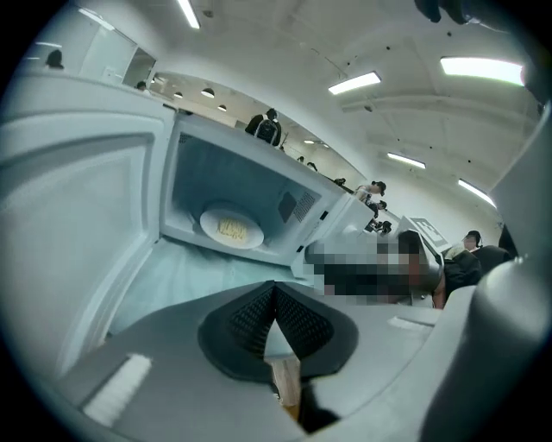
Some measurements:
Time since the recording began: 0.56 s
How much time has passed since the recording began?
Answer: 0.56 s
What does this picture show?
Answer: A wide-angle view from a gripper shows an open white microwave with a plate of yellowish food inside, in a bright room with several people in the background.
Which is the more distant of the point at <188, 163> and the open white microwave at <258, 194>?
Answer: open white microwave at <258, 194>
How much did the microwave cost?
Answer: The photo can't tell us its price.
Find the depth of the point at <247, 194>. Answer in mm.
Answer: 454
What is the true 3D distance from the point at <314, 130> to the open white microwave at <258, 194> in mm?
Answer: 4218
